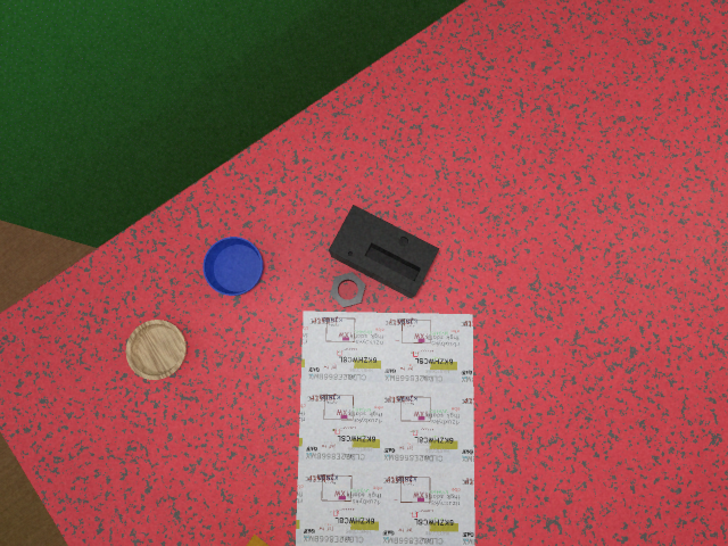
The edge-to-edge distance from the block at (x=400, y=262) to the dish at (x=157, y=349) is 20.2 centimetres.
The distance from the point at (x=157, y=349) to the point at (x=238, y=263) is 14.3 centimetres.
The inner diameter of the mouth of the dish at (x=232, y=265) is 6.8 centimetres.
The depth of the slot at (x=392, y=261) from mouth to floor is 3.1 centimetres.
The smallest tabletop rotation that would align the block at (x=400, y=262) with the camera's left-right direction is 28°.
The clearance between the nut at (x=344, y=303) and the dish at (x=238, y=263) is 8.6 centimetres.
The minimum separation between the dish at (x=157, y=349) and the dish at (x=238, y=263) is 6.4 centimetres.
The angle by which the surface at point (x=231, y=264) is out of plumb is 90°.
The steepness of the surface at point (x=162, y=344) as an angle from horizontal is 0°.
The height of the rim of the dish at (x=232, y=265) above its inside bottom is 2.1 centimetres.
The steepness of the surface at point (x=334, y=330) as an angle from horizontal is 0°.
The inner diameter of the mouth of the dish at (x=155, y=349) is 6.2 centimetres.
